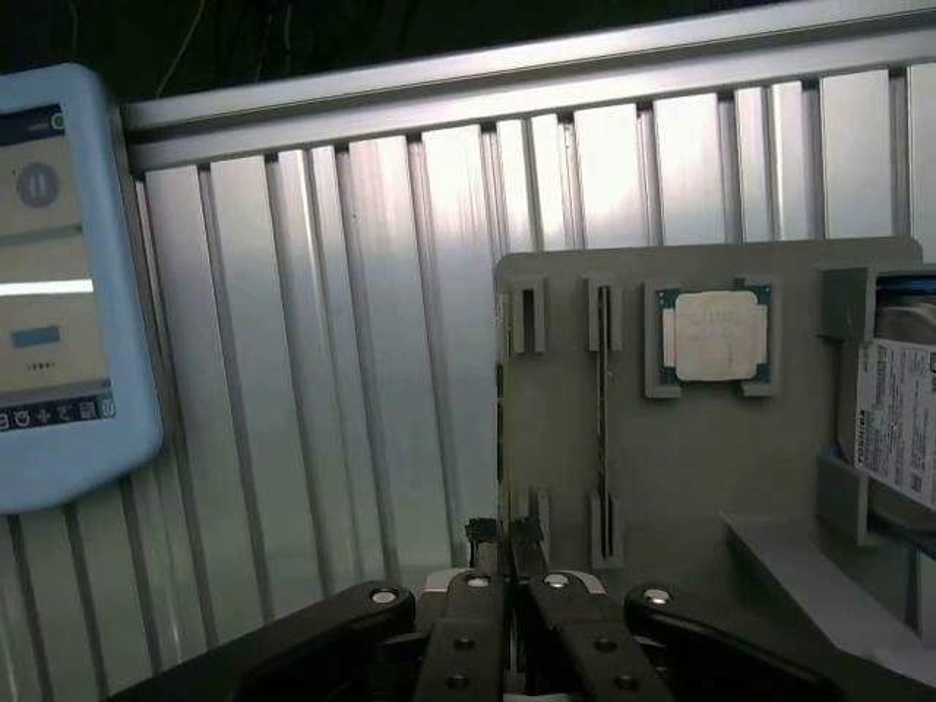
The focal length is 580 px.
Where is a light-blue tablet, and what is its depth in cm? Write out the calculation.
Location: (79, 405)
Opposite edges: (81, 68), (81, 492)
Apparent size = 492 - 68 = 424 px
Real size ≈ 21.9 cm
Depth = focal length * real size / apparent size = 580 * 21.9 / 424 = 30.0 cm
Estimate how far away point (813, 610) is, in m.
0.214
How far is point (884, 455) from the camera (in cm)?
24.3
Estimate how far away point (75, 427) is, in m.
0.302
